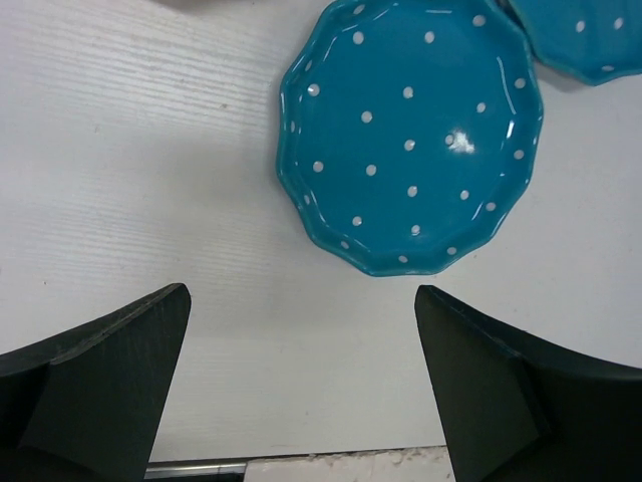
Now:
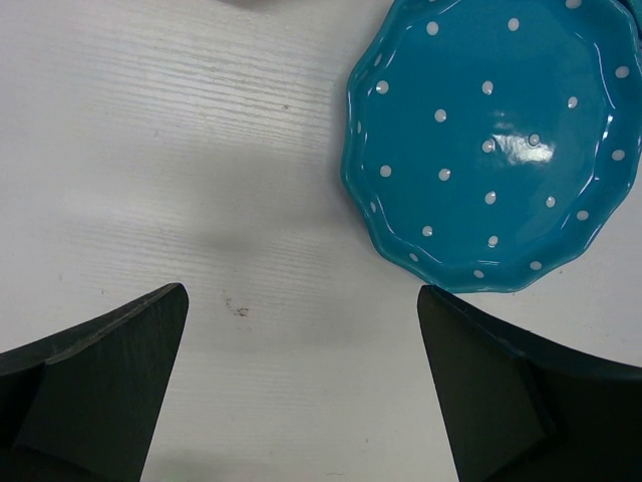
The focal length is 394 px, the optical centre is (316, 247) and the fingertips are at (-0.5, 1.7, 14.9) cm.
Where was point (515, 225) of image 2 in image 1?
[434, 215]
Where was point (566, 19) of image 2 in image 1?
[472, 35]
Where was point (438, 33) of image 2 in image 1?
[363, 43]
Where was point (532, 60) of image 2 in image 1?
[445, 70]
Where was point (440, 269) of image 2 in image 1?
[369, 255]
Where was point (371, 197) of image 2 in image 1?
[305, 190]
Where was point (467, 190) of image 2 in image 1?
[392, 184]
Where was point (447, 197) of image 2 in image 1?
[374, 190]
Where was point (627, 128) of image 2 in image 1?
[525, 131]
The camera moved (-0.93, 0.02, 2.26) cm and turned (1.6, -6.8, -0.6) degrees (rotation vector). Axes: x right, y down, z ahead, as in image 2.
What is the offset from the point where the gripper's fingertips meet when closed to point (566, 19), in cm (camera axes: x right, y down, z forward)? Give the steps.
In image 1: (472, 35)
Lens distortion: small
With the camera's turn undone = (472, 35) rotated by (-1.6, 6.8, 0.6) degrees = (528, 39)
Parallax in x = 528 - 566 = -38 px
Pixels from centre = 528 - 316 = 212 px
Depth = (focal length * move right - pixels from centre * move ahead) / parallax = (394 * (-0.93) - 212 * 2.26) / (-38) = (-366.42 - 479.12) / (-38) = -845.54 / (-38) = 22.3 cm
Right of the camera: about 14.4 cm
Down from the camera: about -13.1 cm
From the fingertips = (right, down, depth) - fingertips = (14.4, -13.1, 22.3) - (-0.5, 1.7, 14.9) = (14.9, -14.8, 7.4) cm
Is that point where the fingertips would close? no
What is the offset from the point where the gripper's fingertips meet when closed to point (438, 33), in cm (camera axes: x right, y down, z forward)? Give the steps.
In image 1: (363, 43)
Lens distortion: small
With the camera's turn undone = (363, 43) rotated by (-1.6, 6.8, 0.6) degrees = (412, 53)
Parallax in x = 412 - 438 = -26 px
Pixels from centre = 412 - 316 = 96 px
Depth = (focal length * move right - pixels from centre * move ahead) / parallax = (394 * (-0.93) - 96 * 2.26) / (-26) = (-366.42 - 216.96) / (-26) = -583.38 / (-26) = 22.4 cm
Right of the camera = (x - centre x) * depth / focal length = (438 - 316) * 22.4 / 394 = 6.9 cm
Down from the camera = (y - centre y) * depth / focal length = (33 - 247) * 22.4 / 394 = -12.2 cm
From the fingertips = (right, down, depth) - fingertips = (6.9, -12.2, 22.4) - (-0.5, 1.7, 14.9) = (7.4, -13.9, 7.5) cm
Is that point where the fingertips would close? no
